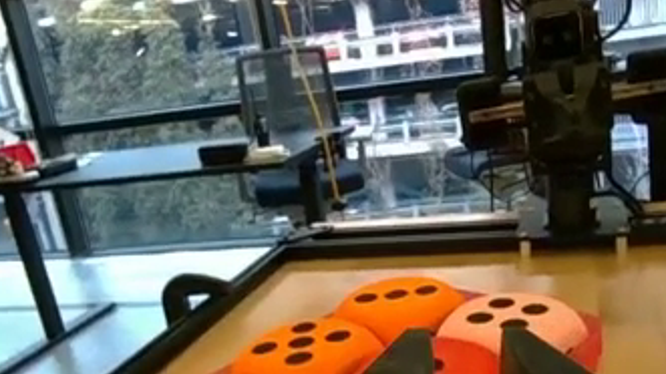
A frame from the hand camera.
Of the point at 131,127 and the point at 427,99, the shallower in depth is the point at 427,99.
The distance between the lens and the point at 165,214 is 12.0 feet.
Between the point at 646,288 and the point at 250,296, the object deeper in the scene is the point at 250,296.
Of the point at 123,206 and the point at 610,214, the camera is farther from the point at 123,206.
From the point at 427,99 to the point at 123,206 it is 5.9 feet.
